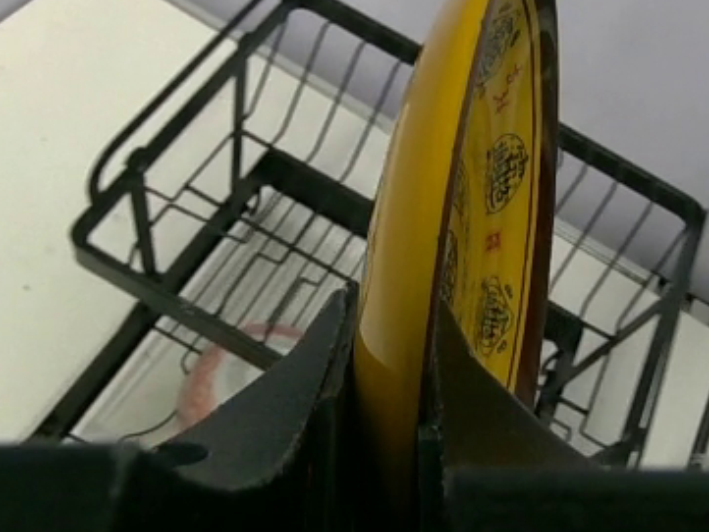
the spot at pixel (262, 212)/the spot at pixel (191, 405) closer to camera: The spot at pixel (191, 405)
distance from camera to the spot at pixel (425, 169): 97 millimeters
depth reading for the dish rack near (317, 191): 611 millimeters
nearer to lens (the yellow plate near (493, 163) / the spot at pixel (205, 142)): The yellow plate near (493, 163)
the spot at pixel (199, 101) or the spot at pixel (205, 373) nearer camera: The spot at pixel (199, 101)
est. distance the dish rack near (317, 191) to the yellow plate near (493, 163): 419 millimeters
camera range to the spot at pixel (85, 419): 535 millimeters
